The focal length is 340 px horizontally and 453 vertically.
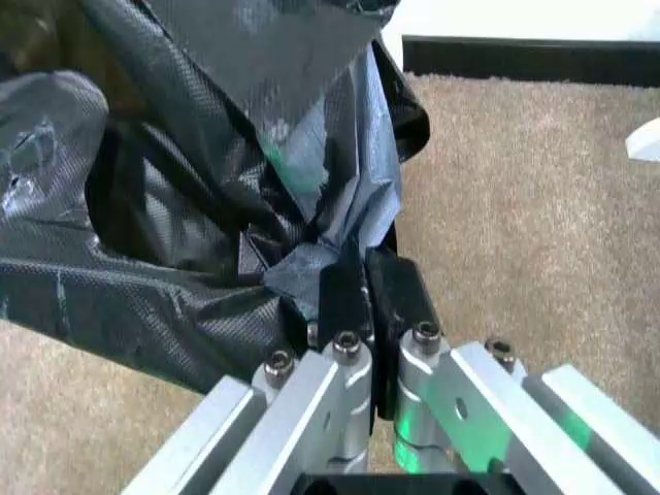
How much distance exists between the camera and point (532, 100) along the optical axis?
1.631 ft

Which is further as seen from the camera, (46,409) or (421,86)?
(421,86)

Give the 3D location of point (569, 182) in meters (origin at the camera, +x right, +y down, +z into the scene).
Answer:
(0.322, -0.068, 0.443)

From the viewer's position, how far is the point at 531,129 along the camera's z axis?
1.572 feet

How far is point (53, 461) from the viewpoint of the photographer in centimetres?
38.6

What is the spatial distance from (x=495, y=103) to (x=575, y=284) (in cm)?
22.9

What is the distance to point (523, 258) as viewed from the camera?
41.4 cm

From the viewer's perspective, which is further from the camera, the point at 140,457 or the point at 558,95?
the point at 558,95

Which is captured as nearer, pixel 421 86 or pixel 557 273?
pixel 557 273

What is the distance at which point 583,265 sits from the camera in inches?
15.75

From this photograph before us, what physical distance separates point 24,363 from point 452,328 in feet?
1.804

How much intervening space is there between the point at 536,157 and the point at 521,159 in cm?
2.1

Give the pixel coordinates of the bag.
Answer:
(155, 237)

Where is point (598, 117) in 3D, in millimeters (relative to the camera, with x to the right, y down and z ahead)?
(385, -142, 472)

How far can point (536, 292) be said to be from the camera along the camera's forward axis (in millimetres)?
396

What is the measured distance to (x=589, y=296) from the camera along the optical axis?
0.386 metres

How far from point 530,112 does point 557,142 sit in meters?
0.051

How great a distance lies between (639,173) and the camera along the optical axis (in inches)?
17.07
